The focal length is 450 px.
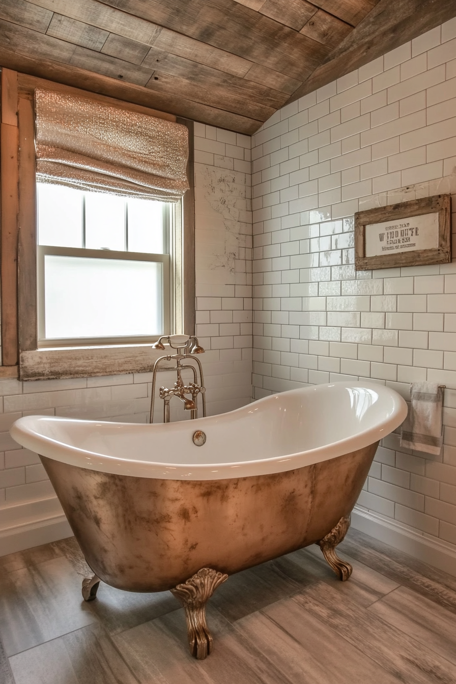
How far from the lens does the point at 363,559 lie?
224 centimetres

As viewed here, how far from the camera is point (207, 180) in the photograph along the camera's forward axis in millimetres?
3039

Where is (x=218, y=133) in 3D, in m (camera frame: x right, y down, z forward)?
(-0.07, -1.42, 3.08)

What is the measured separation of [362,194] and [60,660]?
250 centimetres

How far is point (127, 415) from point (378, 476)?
1.48 metres

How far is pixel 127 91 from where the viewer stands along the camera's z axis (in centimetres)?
261

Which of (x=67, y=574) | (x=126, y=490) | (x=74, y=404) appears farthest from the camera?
(x=74, y=404)

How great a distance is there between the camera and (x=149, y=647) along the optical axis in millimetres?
1639

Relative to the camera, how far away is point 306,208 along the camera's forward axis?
2830 millimetres

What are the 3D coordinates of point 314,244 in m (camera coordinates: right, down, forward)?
(0.53, -0.60, 2.79)

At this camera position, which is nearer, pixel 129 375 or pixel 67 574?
pixel 67 574

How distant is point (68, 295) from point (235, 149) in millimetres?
1550

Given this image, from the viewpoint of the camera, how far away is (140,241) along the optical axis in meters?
2.91

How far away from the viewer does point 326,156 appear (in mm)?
2684

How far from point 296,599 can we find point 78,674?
89cm

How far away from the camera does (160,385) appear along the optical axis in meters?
2.85

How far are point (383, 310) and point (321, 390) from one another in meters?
0.55

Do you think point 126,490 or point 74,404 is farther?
point 74,404

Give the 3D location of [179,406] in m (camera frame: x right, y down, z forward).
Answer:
(-0.32, 0.42, 2.95)

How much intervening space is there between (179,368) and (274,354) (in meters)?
0.91

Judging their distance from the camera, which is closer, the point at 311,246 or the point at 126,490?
the point at 126,490

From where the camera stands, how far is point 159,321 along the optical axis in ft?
9.79

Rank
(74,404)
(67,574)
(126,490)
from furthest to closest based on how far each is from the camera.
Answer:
(74,404), (67,574), (126,490)
